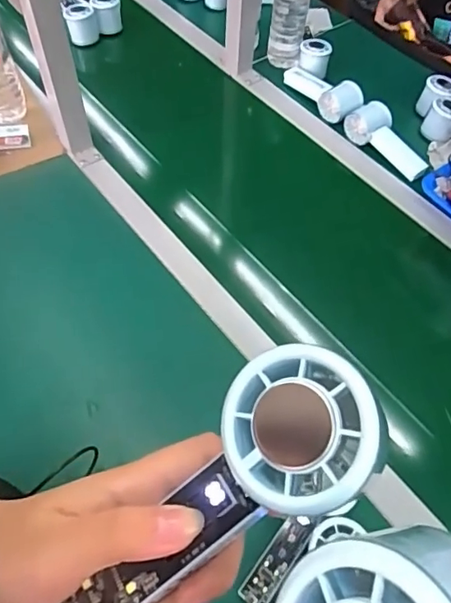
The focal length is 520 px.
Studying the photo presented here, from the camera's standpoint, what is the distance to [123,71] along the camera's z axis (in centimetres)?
100.0

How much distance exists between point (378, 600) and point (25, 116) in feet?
2.821

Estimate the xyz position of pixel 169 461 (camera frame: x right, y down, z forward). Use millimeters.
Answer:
(-24, 68, 240)

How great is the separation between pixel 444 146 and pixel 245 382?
2.544 feet

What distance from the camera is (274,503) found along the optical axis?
191mm

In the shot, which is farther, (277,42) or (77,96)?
(277,42)

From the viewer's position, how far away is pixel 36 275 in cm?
88.1

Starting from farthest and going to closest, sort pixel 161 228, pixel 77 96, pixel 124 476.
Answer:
1. pixel 161 228
2. pixel 77 96
3. pixel 124 476

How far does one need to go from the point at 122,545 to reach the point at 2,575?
0.165ft

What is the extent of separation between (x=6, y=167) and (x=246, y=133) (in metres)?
0.490

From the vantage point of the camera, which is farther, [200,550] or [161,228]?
[161,228]

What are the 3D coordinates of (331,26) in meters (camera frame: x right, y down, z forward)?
(0.220, -0.573, 1.001)

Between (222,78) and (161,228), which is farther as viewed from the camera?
(222,78)

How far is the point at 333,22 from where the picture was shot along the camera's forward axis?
1.015 meters

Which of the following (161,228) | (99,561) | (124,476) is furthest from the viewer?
(161,228)

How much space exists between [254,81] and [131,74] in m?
0.278

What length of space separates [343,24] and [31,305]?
82.7 cm

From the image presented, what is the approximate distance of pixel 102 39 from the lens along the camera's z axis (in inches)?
37.34

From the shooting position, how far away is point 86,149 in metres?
0.784

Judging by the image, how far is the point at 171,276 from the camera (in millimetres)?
860

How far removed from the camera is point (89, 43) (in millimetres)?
938

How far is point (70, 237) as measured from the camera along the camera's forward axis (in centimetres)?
85.7

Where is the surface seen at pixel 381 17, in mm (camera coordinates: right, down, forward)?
(325, -593, 999)
